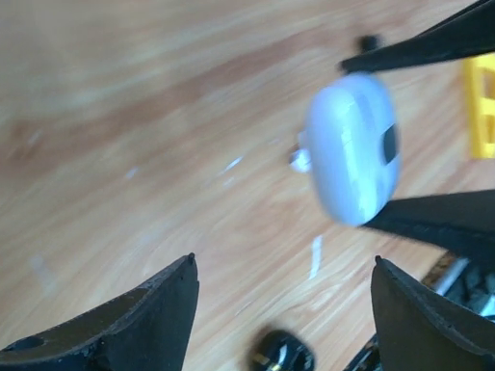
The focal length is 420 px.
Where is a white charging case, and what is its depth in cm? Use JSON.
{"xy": [350, 142], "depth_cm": 13.8}
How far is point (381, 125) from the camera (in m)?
0.147
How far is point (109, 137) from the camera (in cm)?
22.9
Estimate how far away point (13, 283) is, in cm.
20.3
